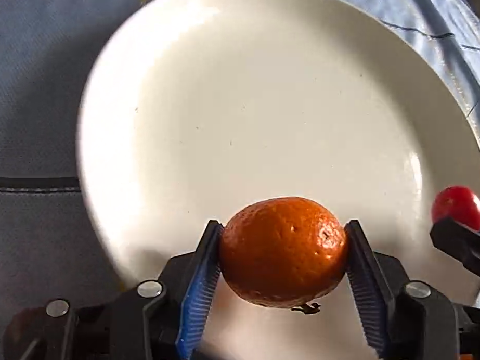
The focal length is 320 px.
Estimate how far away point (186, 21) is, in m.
0.178
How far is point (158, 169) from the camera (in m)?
0.148
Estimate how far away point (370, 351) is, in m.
0.122
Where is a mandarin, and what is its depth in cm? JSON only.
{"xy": [283, 254], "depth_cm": 9.2}
